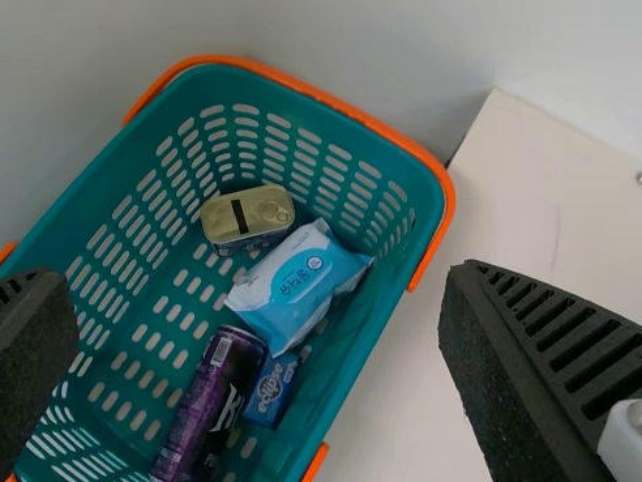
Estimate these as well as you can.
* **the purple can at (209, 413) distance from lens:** 18 in.
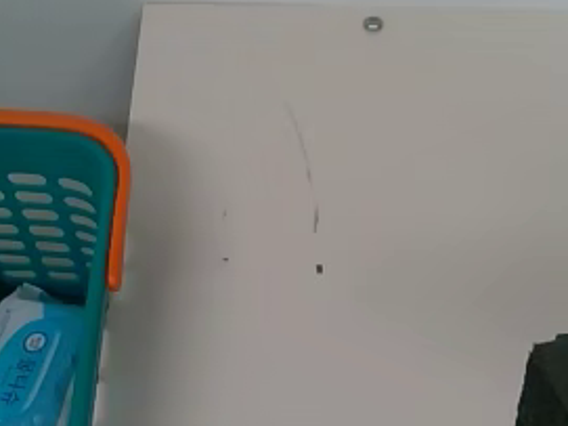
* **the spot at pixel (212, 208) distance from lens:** 21 in.
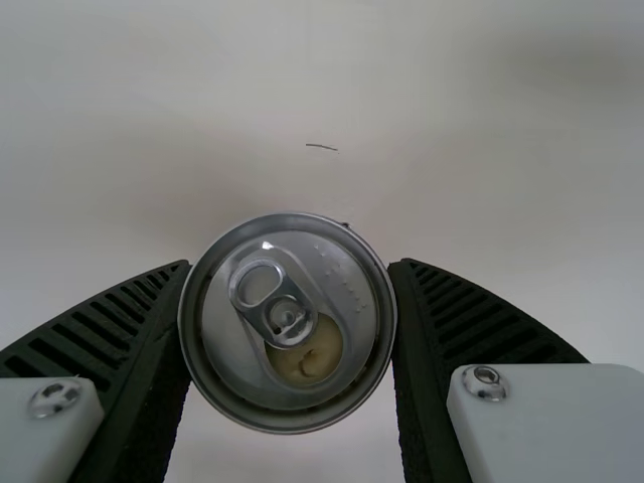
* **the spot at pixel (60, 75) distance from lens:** 11 in.
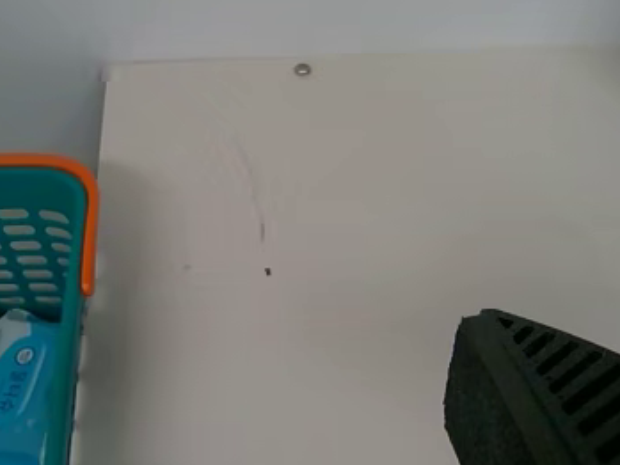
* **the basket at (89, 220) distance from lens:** 17 in.
